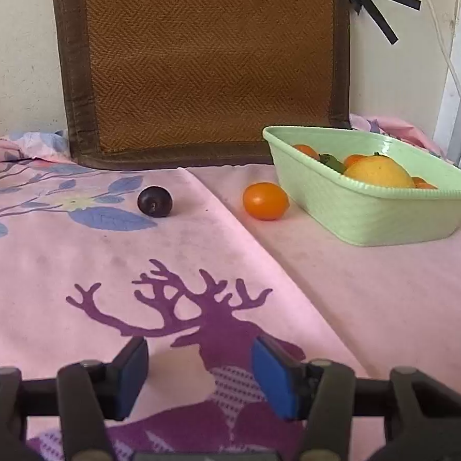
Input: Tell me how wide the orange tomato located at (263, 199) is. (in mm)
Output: Approximately 35 millimeters
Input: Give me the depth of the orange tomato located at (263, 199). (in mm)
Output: Approximately 287 millimeters
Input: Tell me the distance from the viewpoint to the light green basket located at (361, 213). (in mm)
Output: Approximately 251 millimeters
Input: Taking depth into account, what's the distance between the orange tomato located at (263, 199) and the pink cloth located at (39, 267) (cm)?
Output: Approximately 17 centimeters
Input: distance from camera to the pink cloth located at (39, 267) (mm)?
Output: Approximately 225 millimeters
